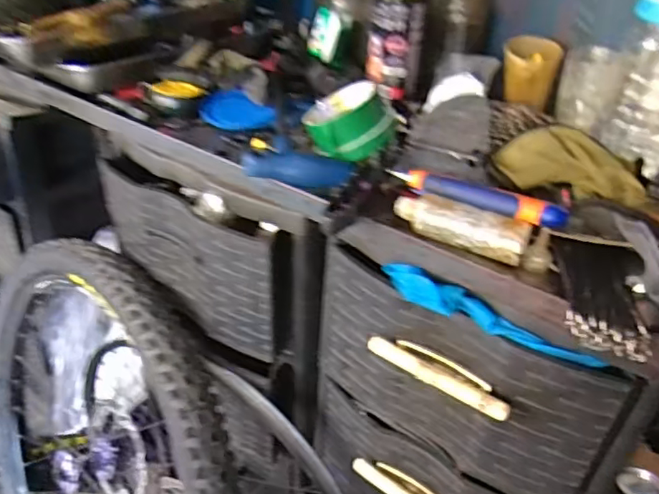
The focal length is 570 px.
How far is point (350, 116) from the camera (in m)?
0.588
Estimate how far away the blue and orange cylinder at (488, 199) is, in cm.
51.4
